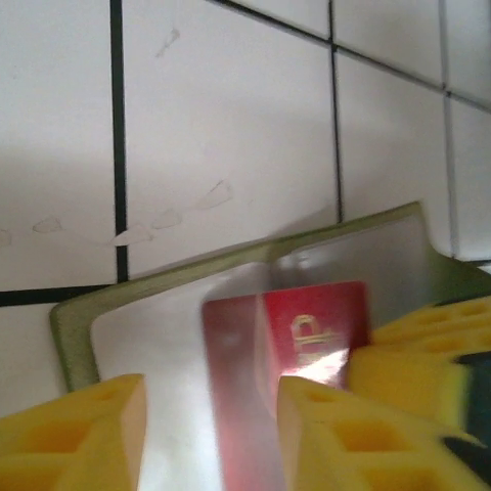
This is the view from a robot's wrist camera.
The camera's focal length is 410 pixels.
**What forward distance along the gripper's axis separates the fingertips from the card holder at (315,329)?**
About 3.7 cm

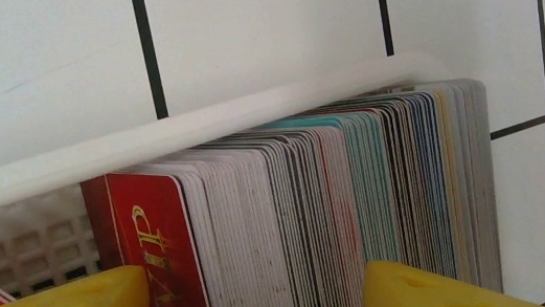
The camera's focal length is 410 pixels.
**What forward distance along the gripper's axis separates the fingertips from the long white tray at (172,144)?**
About 5.4 cm

